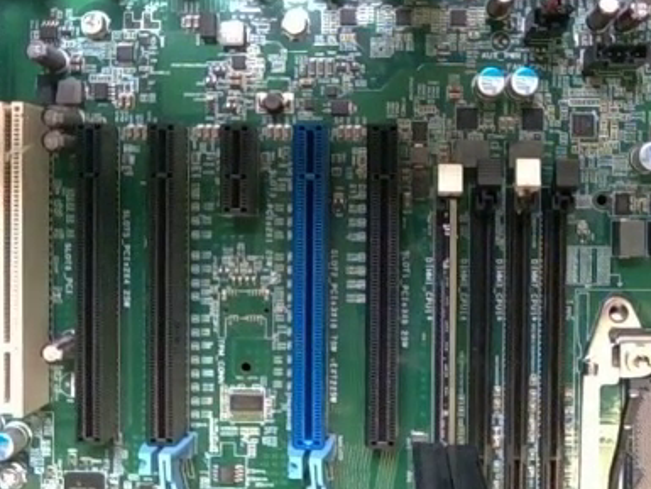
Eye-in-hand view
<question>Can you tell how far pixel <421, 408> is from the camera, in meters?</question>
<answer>About 0.19 meters.</answer>
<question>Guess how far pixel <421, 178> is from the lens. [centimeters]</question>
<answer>About 19 centimeters.</answer>
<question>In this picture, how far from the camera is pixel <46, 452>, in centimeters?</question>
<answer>About 21 centimeters.</answer>
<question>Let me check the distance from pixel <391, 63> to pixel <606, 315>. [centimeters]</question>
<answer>About 10 centimeters.</answer>
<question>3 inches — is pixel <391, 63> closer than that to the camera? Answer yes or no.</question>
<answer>No.</answer>
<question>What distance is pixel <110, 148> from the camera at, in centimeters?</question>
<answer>About 20 centimeters.</answer>
